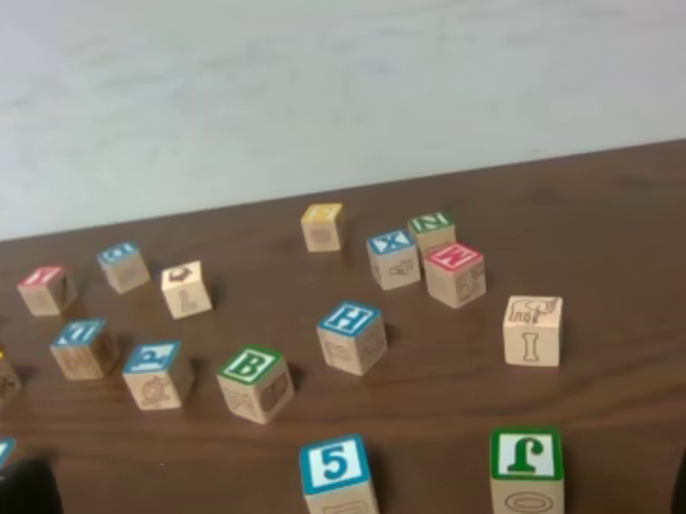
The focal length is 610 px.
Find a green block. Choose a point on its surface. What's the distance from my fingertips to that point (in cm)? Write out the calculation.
Where the fingertips would meet: at (353, 511), depth: about 9.5 cm
Green block: at (524, 447), depth: about 26.4 cm
Forward = object depth - fingertip depth = 26.4 - 9.5 = 16.9 cm
Right of the fingertips: about 7.4 cm
Down from the fingertips: about 3.4 cm
Total distance = sqrt(forward^2 + right^2 + down^2) = sqrt(16.9^2 + 7.4^2 + 3.4^2) = 18.8 cm
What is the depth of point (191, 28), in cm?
54.8
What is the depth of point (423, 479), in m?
0.299
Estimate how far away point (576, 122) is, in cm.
57.7
